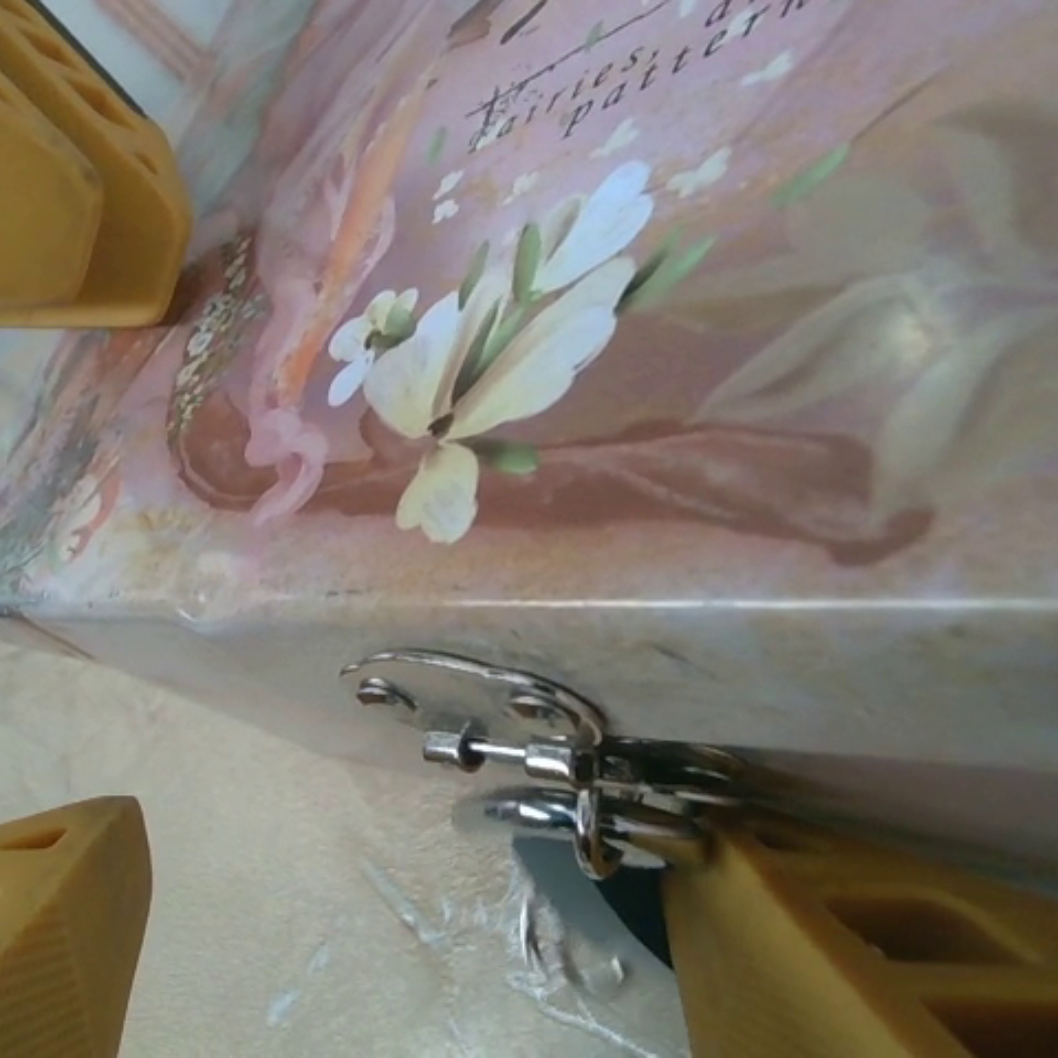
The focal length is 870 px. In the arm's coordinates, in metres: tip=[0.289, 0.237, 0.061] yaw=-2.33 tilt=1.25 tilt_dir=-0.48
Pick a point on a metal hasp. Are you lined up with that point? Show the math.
Metal hasp: at (622, 799)
Spot straight below the gripper: (634, 931)
Gap right in the picture ≈ 0.026 m
Gap up in the picture ≈ -0.001 m
Picture right, in the arm's axes = (cos(yaw), sin(yaw)) = (cos(-2.33), sin(-2.33)) = (-0.688, -0.725)
Picture up, in the arm's axes = (-sin(yaw), cos(yaw)) = (0.725, -0.688)
Move = gap right × picture right + gap up × picture up = 0.026 × (-0.688, -0.725) + (-0.001) × (0.725, -0.688) = (-0.019, -0.018) m
Target = tip + move = (0.289, 0.237) + (-0.019, -0.018) = (0.270, 0.219) m
Length of the move = √((-0.019)² + (-0.018)²) = 0.026 m
Lined up (within 0.02 m)? 0.026 ≥ 0.02, so no
